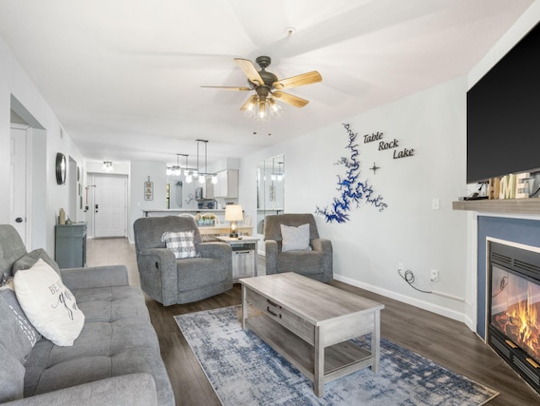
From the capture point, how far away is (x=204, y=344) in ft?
7.80

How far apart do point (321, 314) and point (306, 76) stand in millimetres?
1725

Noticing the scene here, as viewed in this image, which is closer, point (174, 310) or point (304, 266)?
point (174, 310)

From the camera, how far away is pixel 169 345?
2368 mm

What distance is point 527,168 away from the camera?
1808 mm

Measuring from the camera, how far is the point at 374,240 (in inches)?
155

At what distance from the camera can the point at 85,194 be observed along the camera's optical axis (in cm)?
885

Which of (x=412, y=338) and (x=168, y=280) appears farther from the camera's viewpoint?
(x=168, y=280)

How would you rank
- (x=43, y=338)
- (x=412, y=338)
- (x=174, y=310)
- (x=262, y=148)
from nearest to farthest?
(x=43, y=338) < (x=412, y=338) < (x=174, y=310) < (x=262, y=148)

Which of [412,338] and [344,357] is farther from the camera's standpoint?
[412,338]

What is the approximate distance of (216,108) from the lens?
379cm

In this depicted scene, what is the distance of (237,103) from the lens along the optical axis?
3.59 meters

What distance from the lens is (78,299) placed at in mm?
2009

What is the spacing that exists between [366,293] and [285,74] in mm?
2813

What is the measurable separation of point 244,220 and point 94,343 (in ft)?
15.7

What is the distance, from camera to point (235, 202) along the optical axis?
8075 mm

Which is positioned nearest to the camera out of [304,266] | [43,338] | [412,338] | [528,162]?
[43,338]

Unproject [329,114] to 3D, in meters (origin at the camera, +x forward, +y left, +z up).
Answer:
(4.12, -0.82, 1.22)

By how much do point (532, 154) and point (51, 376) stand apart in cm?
263

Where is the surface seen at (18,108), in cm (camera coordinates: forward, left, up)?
(279, 241, 90)

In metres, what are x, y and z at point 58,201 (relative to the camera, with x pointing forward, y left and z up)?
(4.29, 3.10, 0.03)

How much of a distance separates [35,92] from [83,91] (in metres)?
0.46

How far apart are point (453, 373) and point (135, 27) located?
3237 millimetres
